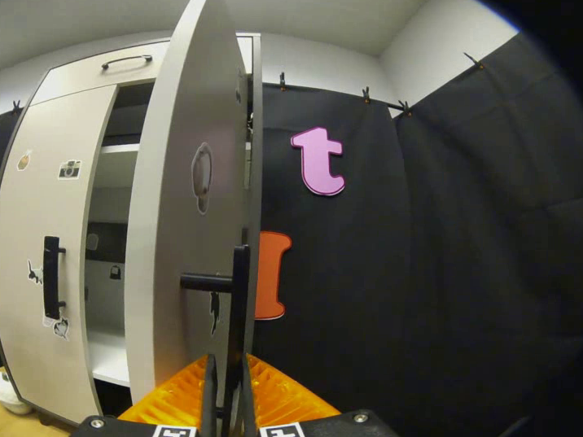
Is the surface at <427, 246> set back farther from the camera than the surface at <155, 223>? Reply YES or NO. -> YES
The surface at <313, 194> and the surface at <132, 53>: distance? Tell me briefly. -> Somewhere around 731 millimetres.
How far apart are the surface at <155, 223> and the surface at <319, 304> in real space, point to point? Tell me briefly. -> roughly 776 millimetres
The surface at <313, 194> is how far from the camera? Tell me briefly. -> About 900 millimetres.
